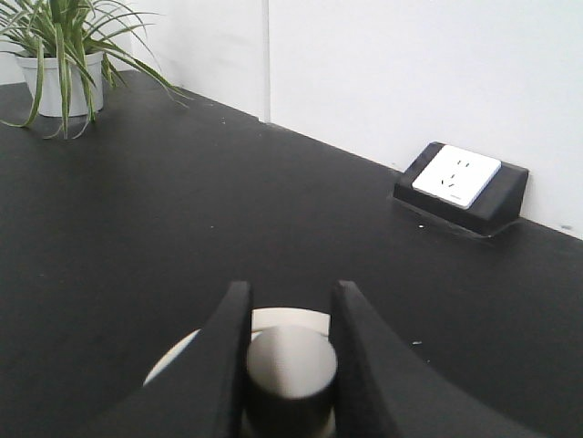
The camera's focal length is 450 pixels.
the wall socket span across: 9 cm
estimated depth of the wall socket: 63 cm
